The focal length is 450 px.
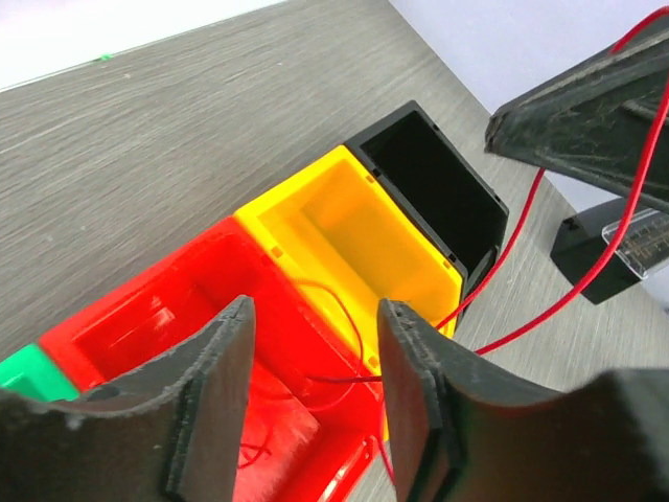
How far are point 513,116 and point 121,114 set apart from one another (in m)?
0.32

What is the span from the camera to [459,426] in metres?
0.07

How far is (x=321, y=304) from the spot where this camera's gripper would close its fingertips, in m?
0.12

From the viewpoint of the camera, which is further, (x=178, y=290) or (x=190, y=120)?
(x=190, y=120)

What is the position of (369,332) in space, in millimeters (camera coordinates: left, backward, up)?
(-29, -381, -68)

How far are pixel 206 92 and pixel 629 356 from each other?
597 millimetres

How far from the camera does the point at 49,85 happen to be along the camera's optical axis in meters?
0.33

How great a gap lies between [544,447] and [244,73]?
0.45 m

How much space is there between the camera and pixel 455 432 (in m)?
0.07

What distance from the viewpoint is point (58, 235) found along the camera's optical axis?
29.0 cm

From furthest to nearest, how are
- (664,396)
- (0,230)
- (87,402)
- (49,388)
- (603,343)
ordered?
(603,343), (0,230), (49,388), (87,402), (664,396)

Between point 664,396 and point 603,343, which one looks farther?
point 603,343

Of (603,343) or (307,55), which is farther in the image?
(603,343)

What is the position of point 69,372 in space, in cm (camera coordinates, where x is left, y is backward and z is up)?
(11.5, -19.3, -5.3)

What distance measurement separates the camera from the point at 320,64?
510 millimetres

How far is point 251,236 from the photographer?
10.64 inches

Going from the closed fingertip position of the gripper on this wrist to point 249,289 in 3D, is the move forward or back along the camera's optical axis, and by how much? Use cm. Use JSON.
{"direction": "forward", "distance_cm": 13.6}

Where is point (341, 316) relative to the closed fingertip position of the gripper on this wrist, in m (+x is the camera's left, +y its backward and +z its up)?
(-0.008, -0.130, -0.022)

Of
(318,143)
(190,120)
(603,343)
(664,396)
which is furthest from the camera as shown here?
(603,343)

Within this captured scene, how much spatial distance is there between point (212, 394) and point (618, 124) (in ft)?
0.43

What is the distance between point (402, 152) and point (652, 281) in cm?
53.7

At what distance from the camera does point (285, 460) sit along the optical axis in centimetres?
30.1

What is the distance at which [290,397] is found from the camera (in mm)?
321

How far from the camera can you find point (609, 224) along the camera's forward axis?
54.7cm

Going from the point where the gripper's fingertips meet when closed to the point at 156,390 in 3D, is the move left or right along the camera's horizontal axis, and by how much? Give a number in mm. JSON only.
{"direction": "left", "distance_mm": 25}

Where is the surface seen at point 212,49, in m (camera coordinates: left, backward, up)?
(0.118, -0.434, 0.194)

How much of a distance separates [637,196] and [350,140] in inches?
9.74
